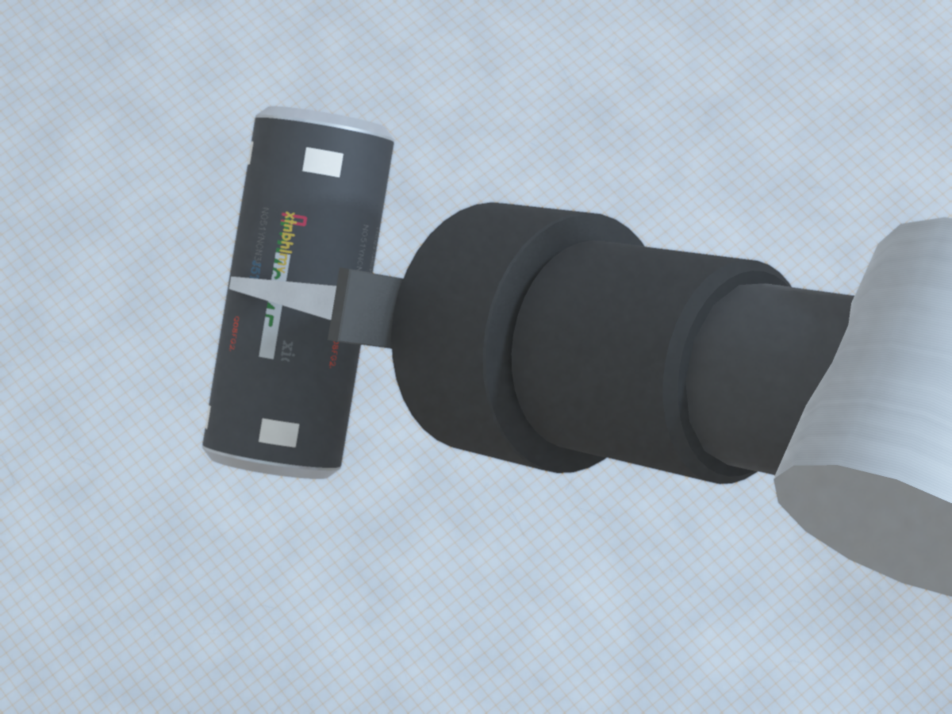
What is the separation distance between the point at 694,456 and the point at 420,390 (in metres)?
0.10

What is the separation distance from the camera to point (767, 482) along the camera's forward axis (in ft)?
5.45

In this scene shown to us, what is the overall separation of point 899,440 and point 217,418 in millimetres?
304

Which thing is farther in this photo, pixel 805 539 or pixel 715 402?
pixel 805 539

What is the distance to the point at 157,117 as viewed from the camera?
181.7cm

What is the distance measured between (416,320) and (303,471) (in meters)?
0.12

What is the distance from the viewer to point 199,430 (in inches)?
66.58

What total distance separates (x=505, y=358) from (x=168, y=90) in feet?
4.28

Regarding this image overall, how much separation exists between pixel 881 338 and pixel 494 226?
0.15m

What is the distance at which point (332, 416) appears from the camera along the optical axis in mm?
700

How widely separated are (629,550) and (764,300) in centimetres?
111.8

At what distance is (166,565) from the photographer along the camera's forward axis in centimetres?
164.3

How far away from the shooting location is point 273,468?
0.69m

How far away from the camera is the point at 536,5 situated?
1.86 m

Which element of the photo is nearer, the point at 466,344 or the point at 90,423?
the point at 466,344

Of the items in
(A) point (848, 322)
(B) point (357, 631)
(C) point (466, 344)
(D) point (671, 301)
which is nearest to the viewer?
(A) point (848, 322)

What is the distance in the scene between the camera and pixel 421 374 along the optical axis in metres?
0.60

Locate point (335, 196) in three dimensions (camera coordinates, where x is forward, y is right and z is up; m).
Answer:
(0.689, -0.051, 0.058)

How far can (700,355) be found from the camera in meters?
0.54

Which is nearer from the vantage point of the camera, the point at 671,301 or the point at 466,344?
the point at 671,301

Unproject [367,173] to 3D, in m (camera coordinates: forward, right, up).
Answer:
(0.696, -0.040, 0.067)

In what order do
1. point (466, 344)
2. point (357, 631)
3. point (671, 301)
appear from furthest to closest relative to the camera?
point (357, 631) > point (466, 344) > point (671, 301)

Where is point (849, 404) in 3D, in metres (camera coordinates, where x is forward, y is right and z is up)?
(0.484, 0.095, -0.012)
